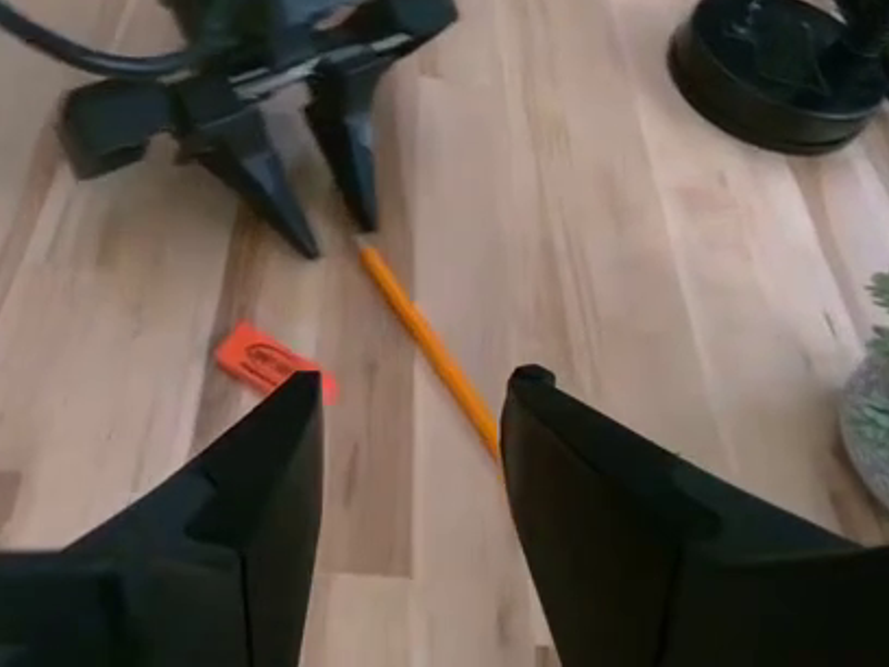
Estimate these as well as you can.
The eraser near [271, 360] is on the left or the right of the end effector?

For alignment with the eraser near [271, 360], the direction of travel is left.

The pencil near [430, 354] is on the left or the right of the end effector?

For alignment with the pencil near [430, 354], the direction of travel is right.

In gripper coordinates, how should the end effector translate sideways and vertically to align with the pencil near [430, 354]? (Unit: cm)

In the gripper's own frame, pointing the fingers straight at the pencil near [430, 354] calls for a shift of 2 centimetres to the right and 8 centimetres down.

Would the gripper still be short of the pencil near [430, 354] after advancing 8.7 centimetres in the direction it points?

yes

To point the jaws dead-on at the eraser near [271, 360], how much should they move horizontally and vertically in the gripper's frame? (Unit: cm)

To center the eraser near [271, 360] on the tool axis, the gripper moves 4 centimetres to the left and 8 centimetres down.

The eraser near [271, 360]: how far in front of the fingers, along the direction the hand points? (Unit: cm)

Projected onto the approach axis, the distance from the fingertips to the eraser near [271, 360] comes to 16 centimetres.

